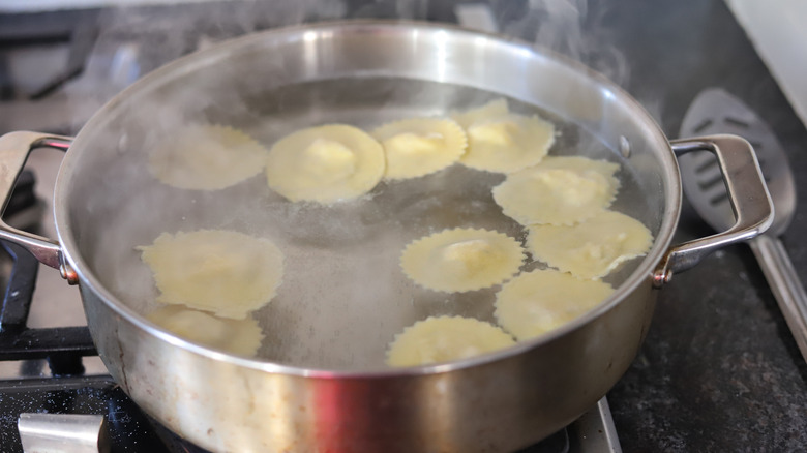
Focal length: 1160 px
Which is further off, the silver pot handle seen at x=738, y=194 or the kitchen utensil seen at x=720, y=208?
the kitchen utensil
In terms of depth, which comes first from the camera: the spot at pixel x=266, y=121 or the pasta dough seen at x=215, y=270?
the pasta dough seen at x=215, y=270
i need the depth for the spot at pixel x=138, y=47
0.790 m
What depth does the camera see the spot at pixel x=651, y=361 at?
0.586 m
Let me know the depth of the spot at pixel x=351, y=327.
0.547 m
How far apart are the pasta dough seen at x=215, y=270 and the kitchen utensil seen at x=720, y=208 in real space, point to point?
0.295 m
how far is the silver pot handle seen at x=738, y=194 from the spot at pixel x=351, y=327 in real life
0.189 m
